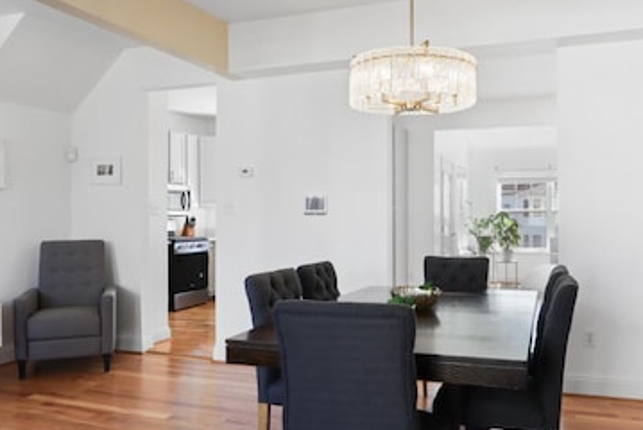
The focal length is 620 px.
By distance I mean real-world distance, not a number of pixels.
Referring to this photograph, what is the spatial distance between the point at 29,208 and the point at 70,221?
1.59ft

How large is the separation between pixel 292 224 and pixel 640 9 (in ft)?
9.45

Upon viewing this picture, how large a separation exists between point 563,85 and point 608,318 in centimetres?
158

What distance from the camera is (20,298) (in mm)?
4843

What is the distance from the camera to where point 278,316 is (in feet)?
6.19

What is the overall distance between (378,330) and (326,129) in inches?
133

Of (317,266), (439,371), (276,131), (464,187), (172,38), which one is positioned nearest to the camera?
(439,371)

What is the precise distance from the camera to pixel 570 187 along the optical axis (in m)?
4.11

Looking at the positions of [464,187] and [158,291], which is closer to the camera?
[158,291]

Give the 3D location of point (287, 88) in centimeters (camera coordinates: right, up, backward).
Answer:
(-27, 103, -512)

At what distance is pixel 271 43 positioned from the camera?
189 inches

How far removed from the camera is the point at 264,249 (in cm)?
517

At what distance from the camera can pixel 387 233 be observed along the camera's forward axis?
4770mm

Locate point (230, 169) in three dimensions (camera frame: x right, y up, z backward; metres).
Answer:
(-0.76, 0.38, -5.26)

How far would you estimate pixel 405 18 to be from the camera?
171 inches

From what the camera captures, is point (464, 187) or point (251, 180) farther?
point (464, 187)

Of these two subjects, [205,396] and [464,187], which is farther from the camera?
[464,187]

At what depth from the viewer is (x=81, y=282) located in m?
5.38

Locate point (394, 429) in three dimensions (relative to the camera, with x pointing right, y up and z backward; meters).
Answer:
(0.22, -0.64, -1.83)

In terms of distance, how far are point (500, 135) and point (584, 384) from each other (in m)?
6.97

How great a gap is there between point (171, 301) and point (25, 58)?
12.5 ft

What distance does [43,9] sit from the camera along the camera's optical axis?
182 inches

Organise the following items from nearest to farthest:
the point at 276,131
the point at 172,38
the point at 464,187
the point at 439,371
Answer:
the point at 439,371
the point at 172,38
the point at 276,131
the point at 464,187
